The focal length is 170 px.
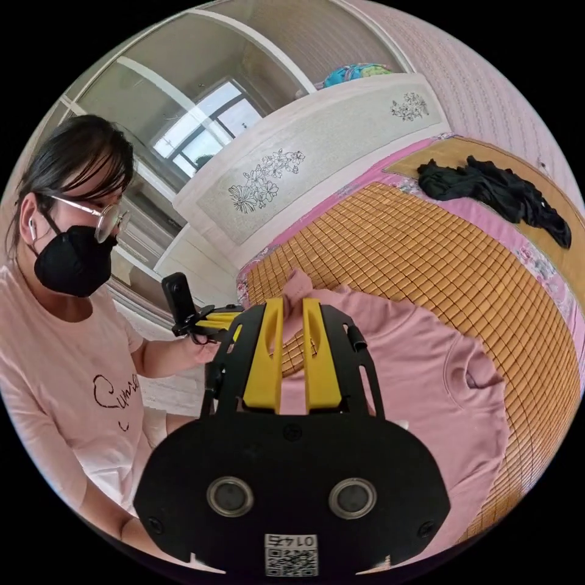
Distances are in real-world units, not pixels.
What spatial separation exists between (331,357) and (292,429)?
0.037 meters

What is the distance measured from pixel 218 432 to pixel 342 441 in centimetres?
4.0

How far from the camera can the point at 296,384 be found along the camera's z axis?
36.3 centimetres

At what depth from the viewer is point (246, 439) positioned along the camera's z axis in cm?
4.1

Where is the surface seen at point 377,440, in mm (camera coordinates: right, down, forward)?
(28, 45, 39)

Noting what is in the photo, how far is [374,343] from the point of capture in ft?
1.039

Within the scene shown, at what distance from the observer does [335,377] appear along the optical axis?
66 millimetres

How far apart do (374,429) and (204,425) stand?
0.057 m

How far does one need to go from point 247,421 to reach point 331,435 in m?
0.027

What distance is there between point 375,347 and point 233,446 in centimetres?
33.6

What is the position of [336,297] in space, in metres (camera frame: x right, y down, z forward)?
(0.116, -0.002, 0.426)

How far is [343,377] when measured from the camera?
66 millimetres

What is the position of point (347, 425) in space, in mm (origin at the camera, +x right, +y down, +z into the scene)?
(19, 41, 45)

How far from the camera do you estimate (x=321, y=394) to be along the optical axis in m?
0.061

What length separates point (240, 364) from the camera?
0.071m

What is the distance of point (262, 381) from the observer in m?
0.065

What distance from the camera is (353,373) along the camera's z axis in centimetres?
6.7
